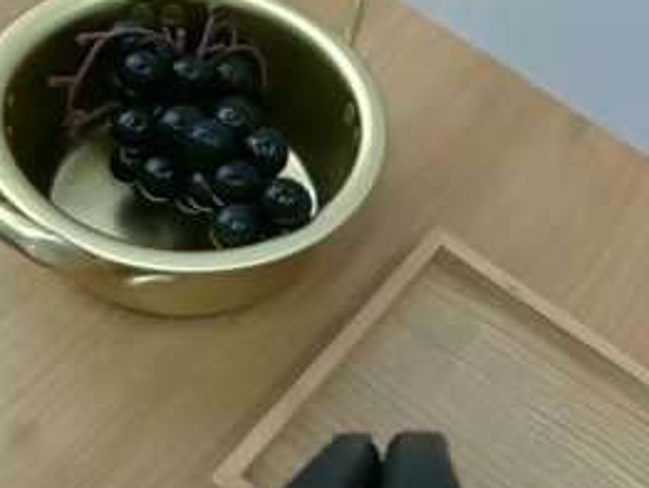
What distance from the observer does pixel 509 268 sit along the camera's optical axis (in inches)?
18.82

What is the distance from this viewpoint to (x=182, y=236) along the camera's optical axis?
0.444 m

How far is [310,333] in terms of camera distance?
1.455ft

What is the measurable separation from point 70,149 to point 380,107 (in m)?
0.141

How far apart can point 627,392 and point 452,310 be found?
0.296ft

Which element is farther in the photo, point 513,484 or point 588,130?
point 588,130

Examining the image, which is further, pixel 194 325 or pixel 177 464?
pixel 194 325

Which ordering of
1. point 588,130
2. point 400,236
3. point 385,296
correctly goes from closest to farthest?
point 385,296 → point 400,236 → point 588,130

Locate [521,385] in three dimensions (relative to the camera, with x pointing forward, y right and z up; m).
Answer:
(0.431, 0.090, -0.064)

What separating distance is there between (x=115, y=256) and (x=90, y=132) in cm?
12.3

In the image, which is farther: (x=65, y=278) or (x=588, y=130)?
(x=588, y=130)

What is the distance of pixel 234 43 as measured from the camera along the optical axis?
1.543 feet

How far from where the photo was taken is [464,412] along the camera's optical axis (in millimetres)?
419

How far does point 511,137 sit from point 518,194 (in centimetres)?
4.1

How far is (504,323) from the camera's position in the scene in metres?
0.448

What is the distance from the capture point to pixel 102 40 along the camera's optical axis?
443 millimetres

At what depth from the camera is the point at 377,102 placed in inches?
17.06

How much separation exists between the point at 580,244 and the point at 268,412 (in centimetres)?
18.8

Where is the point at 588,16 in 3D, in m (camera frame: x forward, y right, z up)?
(0.503, 0.143, 0.124)

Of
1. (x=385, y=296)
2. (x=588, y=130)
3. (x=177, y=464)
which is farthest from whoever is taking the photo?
(x=588, y=130)

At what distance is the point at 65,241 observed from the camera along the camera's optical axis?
350 millimetres

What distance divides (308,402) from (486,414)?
0.259ft

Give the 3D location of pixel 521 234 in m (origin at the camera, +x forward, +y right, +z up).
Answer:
(0.492, 0.103, 0.005)
